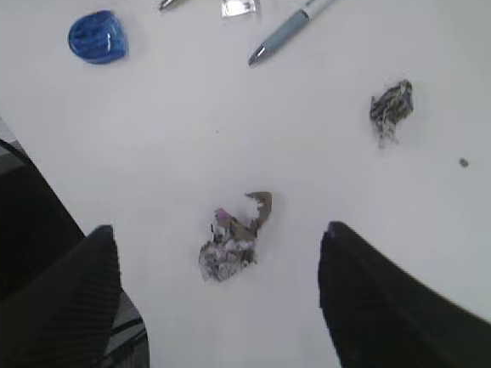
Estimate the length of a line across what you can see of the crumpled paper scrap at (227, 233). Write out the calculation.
Actual size ≈ 3.4 cm
Opposite edges: (210, 228), (255, 241)
Apparent size = sqrt((255 - 210)^2 + (241 - 228)^2) = 47 px
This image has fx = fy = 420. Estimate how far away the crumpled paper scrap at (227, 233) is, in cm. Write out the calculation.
Depth = focal length * actual size / apparent size = 420 * 3.4 / 47 = 30.4 cm
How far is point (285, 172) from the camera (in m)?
0.32
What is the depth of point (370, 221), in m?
0.31
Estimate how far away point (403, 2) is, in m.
0.32
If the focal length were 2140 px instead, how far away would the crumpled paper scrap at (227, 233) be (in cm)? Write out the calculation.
Depth = focal length * actual size / apparent size = 2140 * 3.4 / 47 = 154.8 cm
